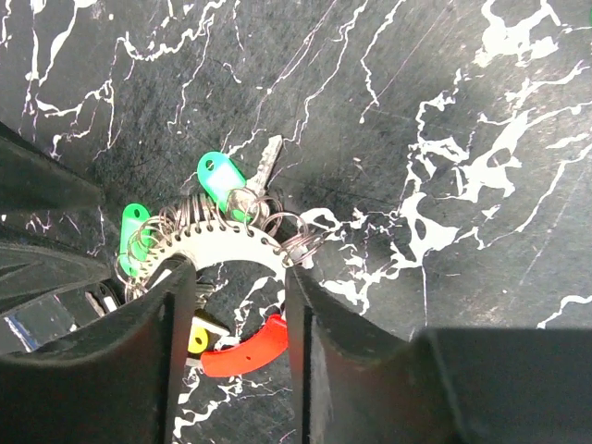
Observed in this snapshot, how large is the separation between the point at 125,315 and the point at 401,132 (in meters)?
0.138

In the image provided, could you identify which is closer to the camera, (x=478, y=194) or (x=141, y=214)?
(x=478, y=194)

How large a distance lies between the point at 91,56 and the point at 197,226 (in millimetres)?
121

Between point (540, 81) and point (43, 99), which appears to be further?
point (43, 99)

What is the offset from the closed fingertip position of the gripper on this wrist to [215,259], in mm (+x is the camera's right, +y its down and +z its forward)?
(-24, 2, 79)

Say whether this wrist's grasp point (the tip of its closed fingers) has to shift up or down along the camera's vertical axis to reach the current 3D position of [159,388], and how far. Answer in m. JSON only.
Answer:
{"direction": "down", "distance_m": 0.021}

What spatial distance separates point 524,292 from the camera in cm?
18.0

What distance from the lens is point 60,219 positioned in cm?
27.5

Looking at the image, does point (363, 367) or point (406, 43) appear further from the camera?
point (406, 43)

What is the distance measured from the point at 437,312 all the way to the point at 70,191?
0.701ft

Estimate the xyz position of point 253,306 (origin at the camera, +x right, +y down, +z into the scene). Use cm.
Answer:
(-2.5, 5.0, 23.4)

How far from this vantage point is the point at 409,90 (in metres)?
0.175

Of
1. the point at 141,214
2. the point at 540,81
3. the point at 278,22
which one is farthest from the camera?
the point at 141,214

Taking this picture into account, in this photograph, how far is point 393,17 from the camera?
0.556ft

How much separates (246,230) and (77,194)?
11.1 cm

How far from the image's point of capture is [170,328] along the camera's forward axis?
0.107 meters

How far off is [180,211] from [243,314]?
0.237 ft

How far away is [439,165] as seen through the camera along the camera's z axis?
0.178 metres

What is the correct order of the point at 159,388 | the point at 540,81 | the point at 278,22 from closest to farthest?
the point at 159,388
the point at 540,81
the point at 278,22

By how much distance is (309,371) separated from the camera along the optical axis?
3.72 inches

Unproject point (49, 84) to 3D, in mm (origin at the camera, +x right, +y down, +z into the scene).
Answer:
(-160, -89, 245)

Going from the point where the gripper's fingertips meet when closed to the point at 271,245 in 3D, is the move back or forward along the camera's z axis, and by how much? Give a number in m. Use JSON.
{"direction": "forward", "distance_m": 0.064}

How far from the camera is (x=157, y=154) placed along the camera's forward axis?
229 mm

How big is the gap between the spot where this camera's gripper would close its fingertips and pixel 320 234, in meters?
0.069

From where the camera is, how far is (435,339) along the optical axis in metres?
0.039

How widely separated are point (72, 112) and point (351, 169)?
0.183m

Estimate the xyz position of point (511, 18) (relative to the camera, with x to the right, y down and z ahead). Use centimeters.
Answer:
(7.9, -7.6, 15.6)
